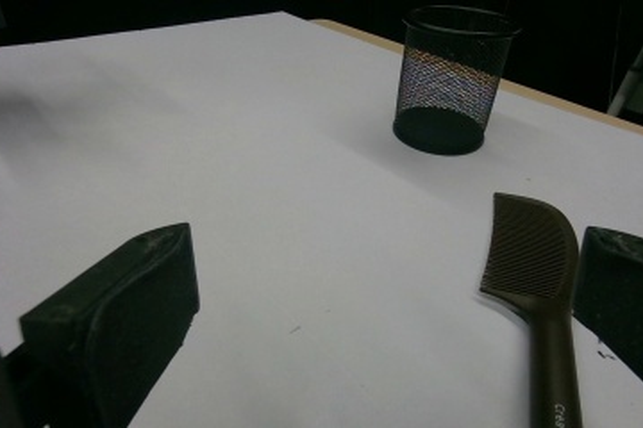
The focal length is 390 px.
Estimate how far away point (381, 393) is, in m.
0.168
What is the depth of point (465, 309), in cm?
20.6
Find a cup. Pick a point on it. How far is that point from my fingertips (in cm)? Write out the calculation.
Where the fingertips would meet: at (381, 236), depth ≈ 11.2 cm
Cup: at (458, 38), depth ≈ 26.9 cm
Ahead = object depth - fingertip depth = 26.9 - 11.2 = 15.7 cm
Right of the fingertips ≈ 6.6 cm
Down from the fingertips ≈ -12.8 cm
Straight-line distance = √(ahead² + right² + down²) = √(15.7² + 6.6² + (-12.8)²) = 21.3 cm
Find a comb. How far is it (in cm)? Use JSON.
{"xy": [529, 273], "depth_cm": 21.9}
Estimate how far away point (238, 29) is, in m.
0.582
